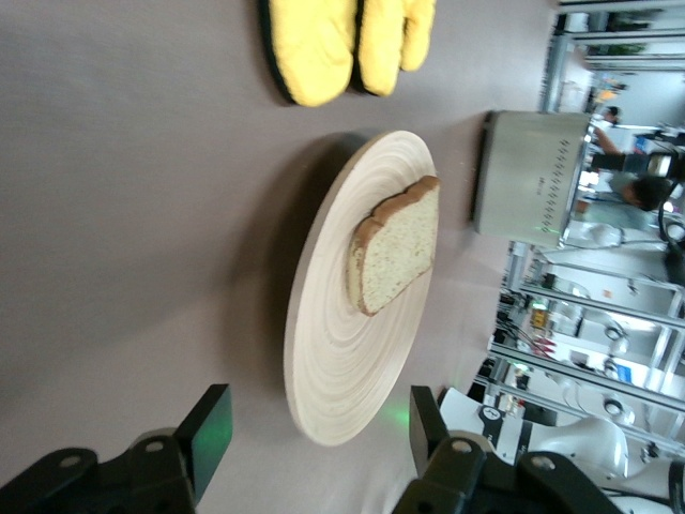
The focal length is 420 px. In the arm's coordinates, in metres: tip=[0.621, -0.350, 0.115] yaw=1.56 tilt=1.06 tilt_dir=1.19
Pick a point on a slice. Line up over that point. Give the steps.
Slice: pixel (391, 254)
Where the gripper would land: (131, 334)
Gap right in the image ≈ 0.246 m
Gap up in the image ≈ -0.036 m (as if seen from straight overhead; perspective puts the point's pixel above the landing spot)
Image right, in the arm's axes = (cos(yaw), sin(yaw)) = (cos(1.56), sin(1.56)) = (0.011, 1.000)
Image up, in the arm's axes = (-sin(yaw), cos(yaw)) = (-1.000, 0.011)
Move = gap right × image right + gap up × image up = 0.246 × (0.011, 1.000) + (-0.036) × (-1.000, 0.011) = (0.039, 0.246) m
New position = tip + move = (0.621, -0.350) + (0.039, 0.246) = (0.660, -0.104) m
Length of the move = √(0.039² + 0.246²) = 0.249 m
Lined up already (within 0.02 m)? 0.249 ≥ 0.02, so no
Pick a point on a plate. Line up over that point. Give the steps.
Plate: pixel (346, 356)
Where the gripper would land: (131, 334)
Gap right in the image ≈ 0.196 m
Gap up in the image ≈ -0.134 m
Image right, in the arm's axes = (cos(yaw), sin(yaw)) = (cos(1.56), sin(1.56)) = (0.011, 1.000)
Image up, in the arm's axes = (-sin(yaw), cos(yaw)) = (-1.000, 0.011)
Move = gap right × image right + gap up × image up = 0.196 × (0.011, 1.000) + (-0.134) × (-1.000, 0.011) = (0.136, 0.195) m
New position = tip + move = (0.621, -0.350) + (0.136, 0.195) = (0.757, -0.155) m
Length of the move = √(0.136² + 0.195²) = 0.238 m
Lined up already (within 0.02 m)? 0.238 ≥ 0.02, so no
